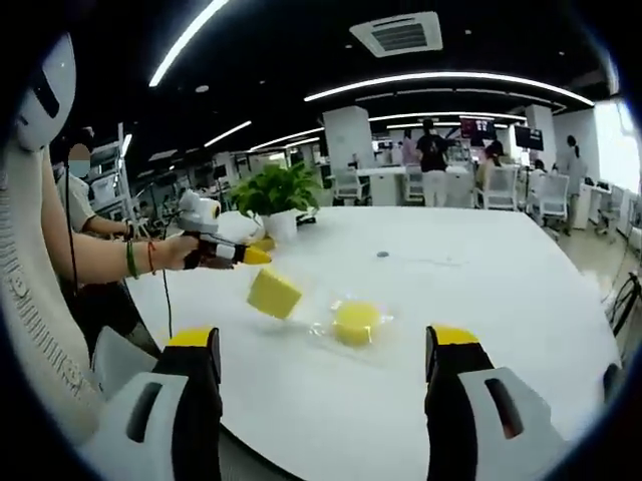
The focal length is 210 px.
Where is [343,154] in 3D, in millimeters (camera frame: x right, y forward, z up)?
(572, 5513, 2264)

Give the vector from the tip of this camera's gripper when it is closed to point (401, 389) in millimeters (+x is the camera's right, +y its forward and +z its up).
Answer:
(104, 107, -168)

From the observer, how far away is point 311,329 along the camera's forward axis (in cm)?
39.8

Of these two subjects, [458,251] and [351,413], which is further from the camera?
[458,251]

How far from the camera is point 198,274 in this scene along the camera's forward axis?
0.711 metres

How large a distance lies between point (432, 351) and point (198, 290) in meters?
0.702

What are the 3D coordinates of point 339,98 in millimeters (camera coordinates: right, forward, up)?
(451, 4815, 3723)

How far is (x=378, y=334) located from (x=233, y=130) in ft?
19.625

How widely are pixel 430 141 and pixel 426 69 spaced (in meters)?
1.850

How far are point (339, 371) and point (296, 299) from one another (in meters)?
0.154

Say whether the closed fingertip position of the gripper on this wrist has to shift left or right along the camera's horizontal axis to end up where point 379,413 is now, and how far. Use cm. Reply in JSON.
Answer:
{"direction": "right", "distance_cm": 6.6}

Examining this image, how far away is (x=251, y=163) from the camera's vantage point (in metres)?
5.360

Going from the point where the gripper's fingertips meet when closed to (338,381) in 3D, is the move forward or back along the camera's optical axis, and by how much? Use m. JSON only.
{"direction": "forward", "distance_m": 0.145}

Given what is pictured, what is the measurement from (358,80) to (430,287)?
13.974 feet

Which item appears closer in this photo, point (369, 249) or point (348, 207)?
point (369, 249)

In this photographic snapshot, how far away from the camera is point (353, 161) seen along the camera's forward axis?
5.522 meters

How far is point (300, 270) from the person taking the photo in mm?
640

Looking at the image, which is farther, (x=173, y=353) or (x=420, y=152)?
(x=420, y=152)

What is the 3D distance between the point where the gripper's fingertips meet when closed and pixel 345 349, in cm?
25.3

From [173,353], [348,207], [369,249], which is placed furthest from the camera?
[348,207]

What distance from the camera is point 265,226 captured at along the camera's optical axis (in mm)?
869

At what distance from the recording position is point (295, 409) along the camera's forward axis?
23.0cm

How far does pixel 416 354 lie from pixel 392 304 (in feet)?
0.478

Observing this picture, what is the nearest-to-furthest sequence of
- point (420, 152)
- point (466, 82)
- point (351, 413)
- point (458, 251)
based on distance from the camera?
point (351, 413) < point (458, 251) < point (420, 152) < point (466, 82)

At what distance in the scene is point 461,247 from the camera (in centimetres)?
58.8

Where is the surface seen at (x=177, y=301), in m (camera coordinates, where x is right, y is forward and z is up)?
(-0.468, 0.540, -0.206)

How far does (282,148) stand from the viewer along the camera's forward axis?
536.5 cm
